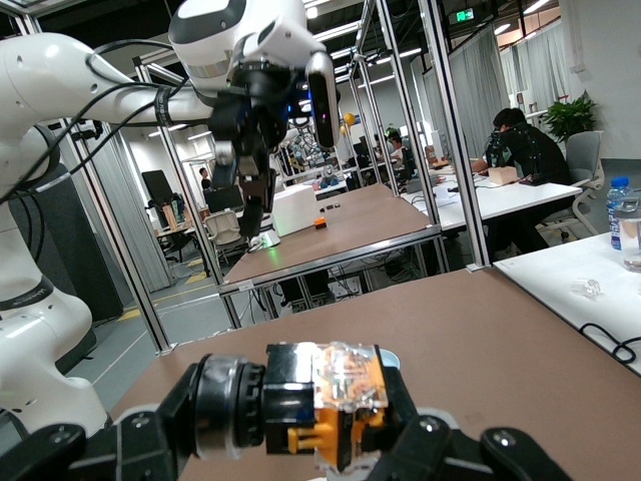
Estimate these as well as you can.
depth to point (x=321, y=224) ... 2.858 m
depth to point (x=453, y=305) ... 1.094 m
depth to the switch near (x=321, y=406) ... 0.125 m
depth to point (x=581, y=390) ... 0.668 m
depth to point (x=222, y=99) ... 0.387 m
